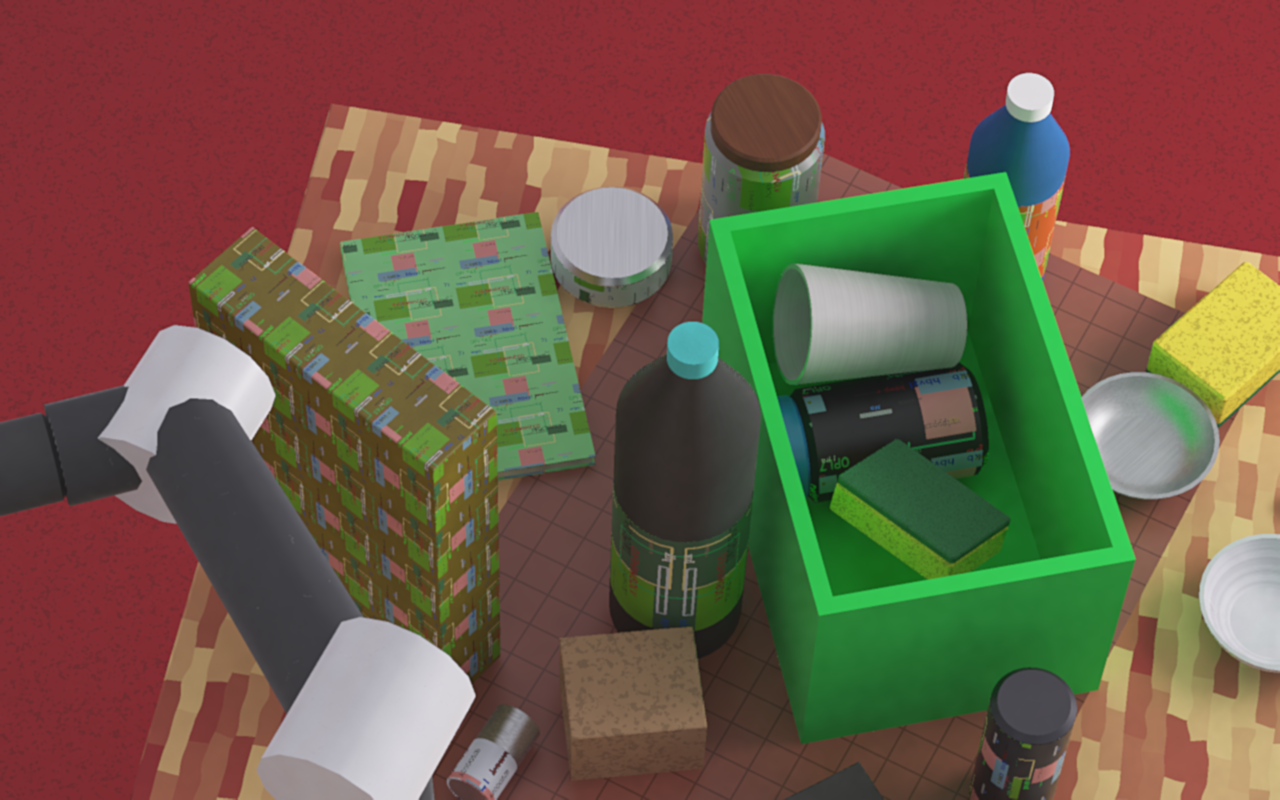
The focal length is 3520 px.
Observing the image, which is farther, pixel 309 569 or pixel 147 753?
pixel 147 753

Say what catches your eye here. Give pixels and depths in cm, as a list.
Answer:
- sponge (919,512): 225.4 cm
- can (611,247): 244.0 cm

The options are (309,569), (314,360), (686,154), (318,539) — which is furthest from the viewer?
(686,154)

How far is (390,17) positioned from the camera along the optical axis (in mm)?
3798

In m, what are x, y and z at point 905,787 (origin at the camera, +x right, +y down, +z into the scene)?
(0.170, 0.249, 2.260)

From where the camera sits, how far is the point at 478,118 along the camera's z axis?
3728 millimetres

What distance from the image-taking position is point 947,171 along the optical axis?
3705 millimetres

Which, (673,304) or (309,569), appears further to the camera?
(673,304)

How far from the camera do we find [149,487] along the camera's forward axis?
1.95 metres

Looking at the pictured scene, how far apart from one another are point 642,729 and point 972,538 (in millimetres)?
244

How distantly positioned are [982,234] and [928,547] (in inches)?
9.39

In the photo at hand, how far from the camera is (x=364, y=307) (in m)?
2.44

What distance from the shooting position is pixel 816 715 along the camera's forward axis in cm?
224.4

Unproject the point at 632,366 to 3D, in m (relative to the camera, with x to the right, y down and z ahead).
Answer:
(-0.005, -0.023, 2.429)

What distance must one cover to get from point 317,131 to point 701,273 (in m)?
1.31

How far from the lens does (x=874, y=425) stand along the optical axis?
2316 millimetres

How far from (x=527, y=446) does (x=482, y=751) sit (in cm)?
24.3

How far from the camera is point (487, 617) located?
7.353 feet
